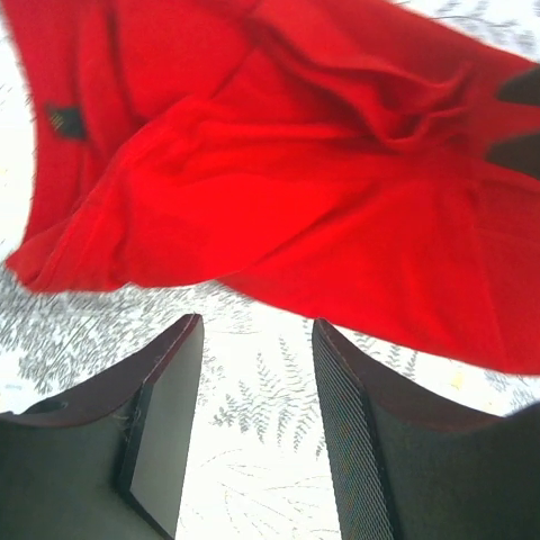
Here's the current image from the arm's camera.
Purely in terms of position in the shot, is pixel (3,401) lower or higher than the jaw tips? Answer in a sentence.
In the shot, pixel (3,401) appears lower than the jaw tips.
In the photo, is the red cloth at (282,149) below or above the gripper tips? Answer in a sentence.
In the photo, the red cloth at (282,149) is above the gripper tips.
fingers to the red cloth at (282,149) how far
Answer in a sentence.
The red cloth at (282,149) sits 0.137 m from the gripper's fingertips.
